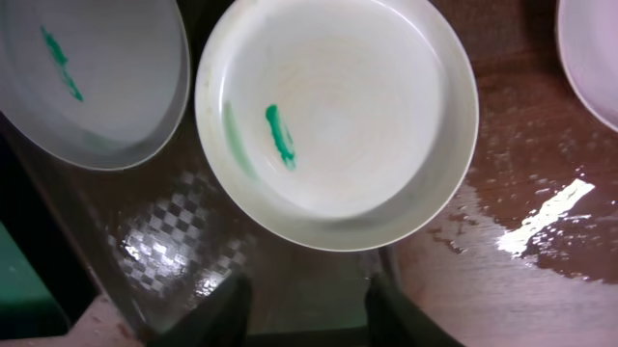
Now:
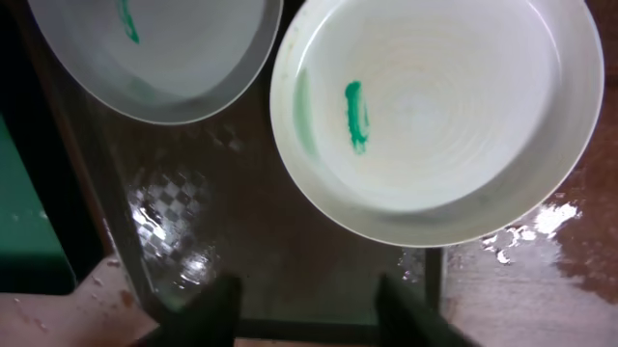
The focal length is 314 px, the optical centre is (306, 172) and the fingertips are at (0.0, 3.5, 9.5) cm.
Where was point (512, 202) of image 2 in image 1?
[434, 195]
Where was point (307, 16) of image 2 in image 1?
[214, 56]
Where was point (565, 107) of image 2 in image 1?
[455, 103]
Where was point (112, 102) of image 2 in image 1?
[72, 158]
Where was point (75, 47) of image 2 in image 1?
[31, 113]
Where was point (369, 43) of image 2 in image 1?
[275, 69]
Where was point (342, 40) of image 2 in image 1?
[251, 70]
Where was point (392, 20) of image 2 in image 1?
[289, 46]
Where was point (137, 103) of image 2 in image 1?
[94, 155]
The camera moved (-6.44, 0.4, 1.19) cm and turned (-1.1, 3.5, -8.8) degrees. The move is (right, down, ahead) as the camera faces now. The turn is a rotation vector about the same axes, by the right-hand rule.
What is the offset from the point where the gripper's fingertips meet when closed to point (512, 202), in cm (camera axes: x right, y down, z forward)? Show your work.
Same point in image 1: (434, 195)
Lens distortion: small
With the camera's turn undone = (434, 195) rotated by (1.1, -3.5, 8.8) degrees = (408, 206)
Parallax in x = 408 - 512 = -104 px
Pixels from centre = 408 - 306 = 102 px
Depth = (focal length * move right - pixels from centre * move ahead) / parallax = (314 * (-6.44) - 102 * 1.19) / (-104) = (-2022.16 - 121.38) / (-104) = -2143.54 / (-104) = 20.6 cm
Right of the camera: about 13.7 cm
Down from the camera: about 2.0 cm
From the fingertips = (right, down, depth) - fingertips = (13.7, 2.0, 20.6) - (0.0, 3.5, 9.5) = (13.7, -1.5, 11.1) cm
Between the fingers? no
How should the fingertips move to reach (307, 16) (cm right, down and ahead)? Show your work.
Same point in image 1: (214, 56)
Lens distortion: small
With the camera's turn undone = (214, 56) rotated by (1.1, -3.5, 8.8) degrees = (212, 32)
Parallax in x = 212 - 307 = -95 px
Pixels from centre = 212 - 306 = -94 px
Depth = (focal length * move right - pixels from centre * move ahead) / parallax = (314 * (-6.44) - (-94) * 1.19) / (-95) = (-2022.16 - (-111.86)) / (-95) = -1910.3 / (-95) = 20.1 cm
Right of the camera = (x - centre x) * depth / focal length = (307 - 306) * 20.1 / 314 = 0.1 cm
Down from the camera = (y - centre y) * depth / focal length = (16 - 172) * 20.1 / 314 = -10.0 cm
From the fingertips = (right, down, depth) - fingertips = (0.1, -10.0, 20.1) - (0.0, 3.5, 9.5) = (0.1, -13.5, 10.6) cm
Between the fingers? no
